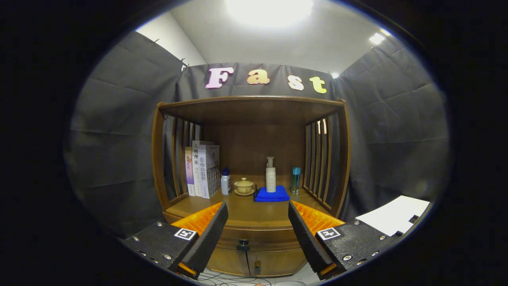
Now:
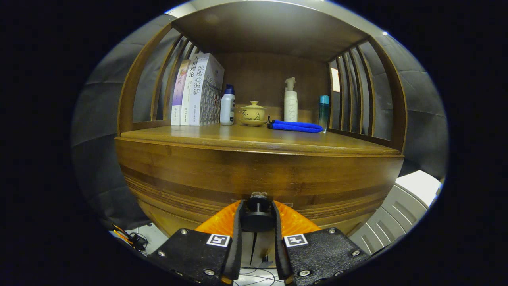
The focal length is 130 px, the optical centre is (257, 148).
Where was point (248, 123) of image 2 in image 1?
[241, 195]
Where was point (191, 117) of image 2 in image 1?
[203, 194]
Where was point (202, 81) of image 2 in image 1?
[205, 170]
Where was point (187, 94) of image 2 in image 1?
[196, 177]
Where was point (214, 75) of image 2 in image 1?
[212, 158]
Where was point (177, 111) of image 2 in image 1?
[192, 188]
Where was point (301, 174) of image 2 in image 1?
[260, 238]
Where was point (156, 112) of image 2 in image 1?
[178, 192]
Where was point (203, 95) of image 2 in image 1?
[208, 180]
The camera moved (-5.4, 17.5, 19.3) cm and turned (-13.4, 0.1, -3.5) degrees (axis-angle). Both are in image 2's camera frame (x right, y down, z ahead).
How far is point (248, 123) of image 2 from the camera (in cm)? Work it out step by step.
In image 1: (241, 195)
Lens distortion: too large to triangulate
Depth by eye: about 35.4 cm
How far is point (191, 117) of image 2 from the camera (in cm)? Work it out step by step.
In image 1: (203, 194)
Lens distortion: too large to triangulate
Depth by eye: about 29.7 cm
